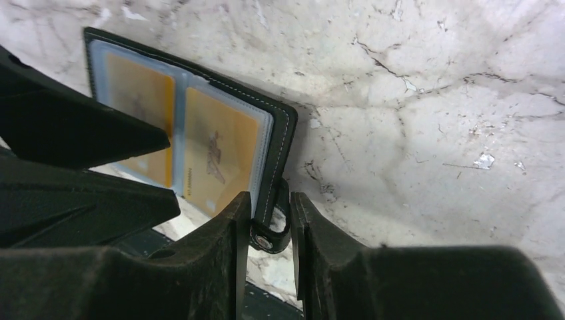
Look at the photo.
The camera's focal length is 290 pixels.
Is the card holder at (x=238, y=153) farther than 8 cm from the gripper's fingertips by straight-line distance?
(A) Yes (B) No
B
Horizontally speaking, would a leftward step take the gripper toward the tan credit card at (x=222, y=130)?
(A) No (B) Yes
B
